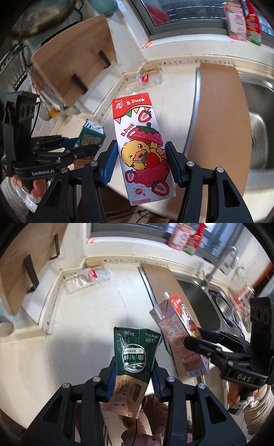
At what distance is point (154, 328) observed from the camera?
306mm

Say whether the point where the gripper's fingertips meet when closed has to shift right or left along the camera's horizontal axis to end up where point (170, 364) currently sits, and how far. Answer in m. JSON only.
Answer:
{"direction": "right", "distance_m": 0.096}

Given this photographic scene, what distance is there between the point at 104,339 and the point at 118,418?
2.945 feet

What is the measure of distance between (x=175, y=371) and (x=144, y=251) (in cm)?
53.2

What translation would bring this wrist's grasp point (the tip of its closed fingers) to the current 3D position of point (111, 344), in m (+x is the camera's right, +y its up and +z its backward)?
(-0.059, 0.003, -0.128)

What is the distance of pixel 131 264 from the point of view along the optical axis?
1.470 feet

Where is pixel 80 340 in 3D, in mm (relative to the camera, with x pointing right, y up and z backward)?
(-139, -23, -245)

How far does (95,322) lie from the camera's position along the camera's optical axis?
0.910 feet

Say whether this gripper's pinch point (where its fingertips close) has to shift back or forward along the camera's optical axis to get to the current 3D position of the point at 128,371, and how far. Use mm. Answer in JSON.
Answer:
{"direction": "back", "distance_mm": 34}

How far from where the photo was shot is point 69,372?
204mm

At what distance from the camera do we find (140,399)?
0.313 ft

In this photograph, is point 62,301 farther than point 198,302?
No

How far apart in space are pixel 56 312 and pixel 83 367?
0.641ft

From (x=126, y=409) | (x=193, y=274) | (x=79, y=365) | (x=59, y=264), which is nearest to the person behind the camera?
(x=126, y=409)

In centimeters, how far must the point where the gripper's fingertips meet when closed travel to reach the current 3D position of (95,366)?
14.0

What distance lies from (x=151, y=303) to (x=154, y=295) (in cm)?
4.1

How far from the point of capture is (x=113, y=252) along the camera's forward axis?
0.39 metres

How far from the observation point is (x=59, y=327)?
246mm

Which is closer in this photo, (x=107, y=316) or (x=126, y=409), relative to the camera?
(x=126, y=409)

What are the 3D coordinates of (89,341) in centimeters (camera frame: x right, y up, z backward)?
(-11.4, -2.6, -25.0)

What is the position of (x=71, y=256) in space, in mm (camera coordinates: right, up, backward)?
(-234, 274, -264)

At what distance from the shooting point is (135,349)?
9.9 centimetres

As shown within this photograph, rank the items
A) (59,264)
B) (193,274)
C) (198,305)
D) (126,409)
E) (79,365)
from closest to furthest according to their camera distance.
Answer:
(126,409), (79,365), (59,264), (198,305), (193,274)

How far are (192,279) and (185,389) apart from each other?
2.346ft

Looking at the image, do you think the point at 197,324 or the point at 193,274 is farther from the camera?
the point at 193,274

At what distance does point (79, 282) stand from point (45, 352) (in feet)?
0.90

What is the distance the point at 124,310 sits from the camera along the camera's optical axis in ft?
1.03
